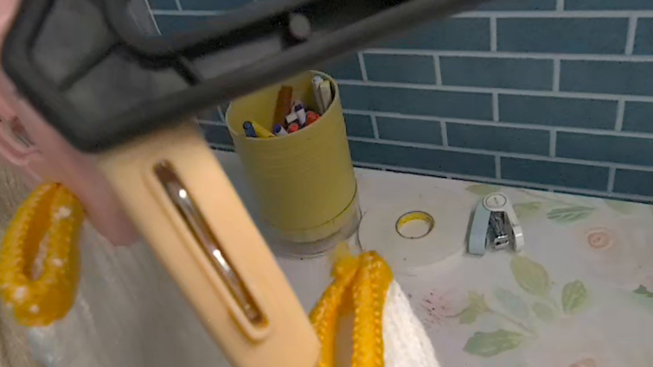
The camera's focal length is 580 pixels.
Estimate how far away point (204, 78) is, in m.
0.071
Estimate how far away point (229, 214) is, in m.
0.079
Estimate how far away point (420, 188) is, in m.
0.672
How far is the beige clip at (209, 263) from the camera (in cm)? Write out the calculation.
Physical size ~ 1.3 cm
Edge pixels: (177, 283), (259, 233)
Apparent size = sqrt((259 - 177)**2 + (283 - 233)**2) = 96 px
Distance = focal length * physical size / apparent size = 580 * 1.3 / 96 = 7.9 cm
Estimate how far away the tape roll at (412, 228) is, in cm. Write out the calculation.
Physical size ~ 11.8 cm
Edge pixels: (359, 224), (466, 233)
Apparent size = sqrt((466 - 359)**2 + (233 - 224)**2) = 107 px
Distance = focal length * physical size / apparent size = 580 * 11.8 / 107 = 64.0 cm
